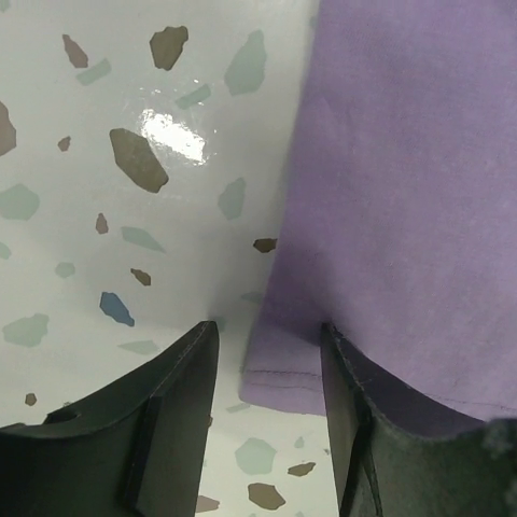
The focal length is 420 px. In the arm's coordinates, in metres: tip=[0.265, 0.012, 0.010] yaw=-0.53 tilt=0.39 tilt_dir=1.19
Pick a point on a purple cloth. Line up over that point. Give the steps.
Purple cloth: pixel (455, 231)
Going straight down, the gripper lands at: (268, 326)
Gap right in the picture ≈ 0.059 m
Gap up in the picture ≈ 0.038 m
Picture right, in the arm's axes = (cos(yaw), sin(yaw)) = (cos(-0.53), sin(-0.53)) = (0.863, -0.506)
Picture up, in the arm's axes = (-sin(yaw), cos(yaw)) = (0.506, 0.863)
Move = gap right × picture right + gap up × picture up = 0.059 × (0.863, -0.506) + 0.038 × (0.506, 0.863) = (0.070, 0.003) m
Goal = tip + move = (0.265, 0.012) + (0.070, 0.003) = (0.335, 0.015) m
Distance to move = √(0.070² + 0.003²) = 0.070 m
Lined up before moving (within 0.02 m)? 0.070 ≥ 0.02, so no
